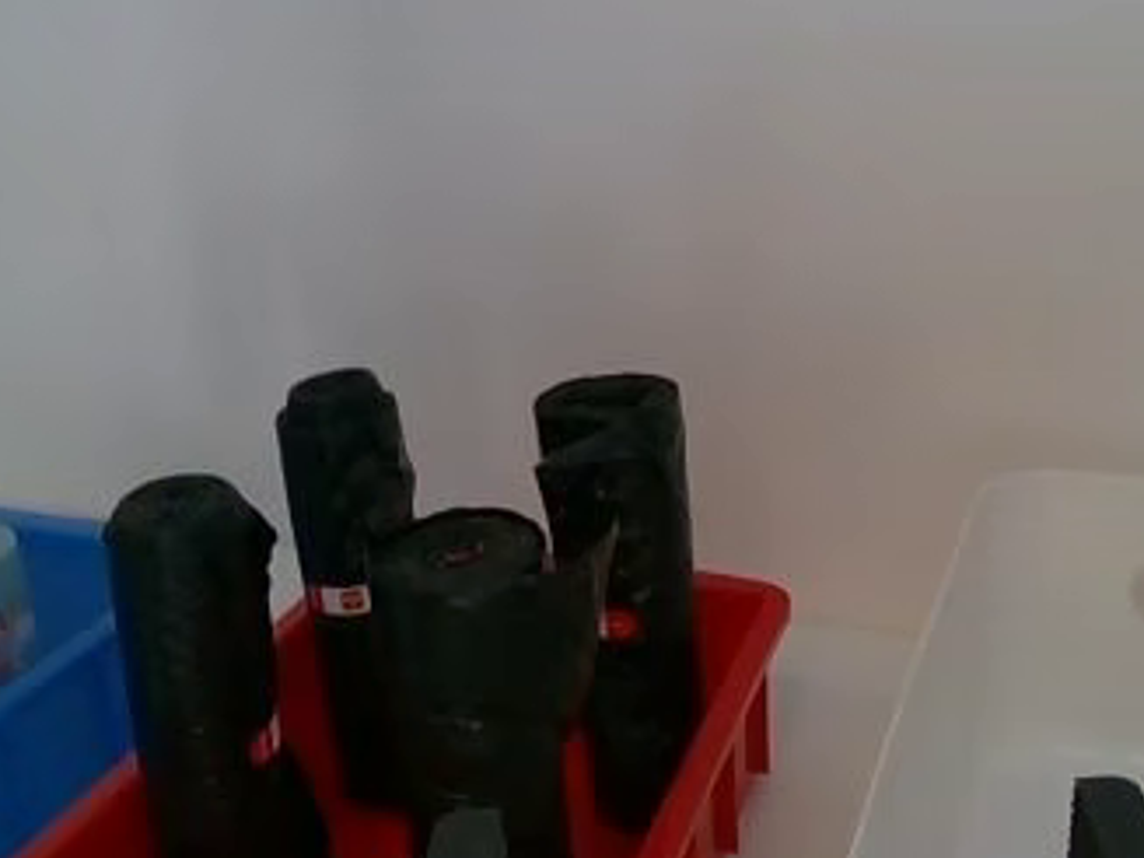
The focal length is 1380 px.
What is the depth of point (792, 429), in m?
0.596
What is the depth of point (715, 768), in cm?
41.7
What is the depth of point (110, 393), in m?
0.692
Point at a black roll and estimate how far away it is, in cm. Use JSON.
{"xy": [610, 432], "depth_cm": 42.5}
